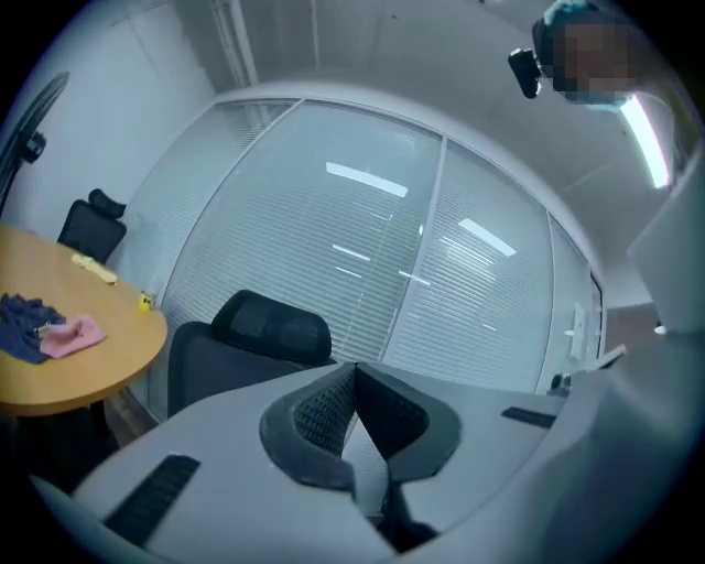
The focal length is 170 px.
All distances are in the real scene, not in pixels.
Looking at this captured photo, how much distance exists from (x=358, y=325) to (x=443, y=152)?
1.137 metres

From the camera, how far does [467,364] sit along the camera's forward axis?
0.626 meters

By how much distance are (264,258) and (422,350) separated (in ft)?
2.485

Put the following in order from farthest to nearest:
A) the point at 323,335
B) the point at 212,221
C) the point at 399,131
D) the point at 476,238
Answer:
the point at 399,131, the point at 476,238, the point at 212,221, the point at 323,335

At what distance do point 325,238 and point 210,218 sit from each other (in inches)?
23.90

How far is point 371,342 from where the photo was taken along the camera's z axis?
0.622 metres

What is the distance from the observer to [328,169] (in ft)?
2.458

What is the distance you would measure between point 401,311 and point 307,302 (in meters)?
0.365

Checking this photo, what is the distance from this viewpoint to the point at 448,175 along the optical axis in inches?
31.29

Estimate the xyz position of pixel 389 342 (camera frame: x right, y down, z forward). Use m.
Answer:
(0.137, 0.236, 0.606)

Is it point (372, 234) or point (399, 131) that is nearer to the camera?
point (372, 234)

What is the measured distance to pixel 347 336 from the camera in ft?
2.030

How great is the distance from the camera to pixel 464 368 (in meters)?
0.622

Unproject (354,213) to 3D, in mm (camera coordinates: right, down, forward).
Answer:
(2, -302, 714)

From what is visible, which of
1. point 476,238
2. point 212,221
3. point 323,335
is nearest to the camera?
point 323,335

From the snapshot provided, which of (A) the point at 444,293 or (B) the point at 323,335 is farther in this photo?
(A) the point at 444,293

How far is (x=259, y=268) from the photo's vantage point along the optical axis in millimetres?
636

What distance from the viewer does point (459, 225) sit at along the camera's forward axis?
2.424 feet

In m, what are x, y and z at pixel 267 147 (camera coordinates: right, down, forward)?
(-0.504, -0.779, 0.751)

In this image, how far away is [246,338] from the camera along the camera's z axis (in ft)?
1.316

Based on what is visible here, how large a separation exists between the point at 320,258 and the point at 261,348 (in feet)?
1.298

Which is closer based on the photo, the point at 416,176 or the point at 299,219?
the point at 299,219

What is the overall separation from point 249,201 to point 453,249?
100.3 cm
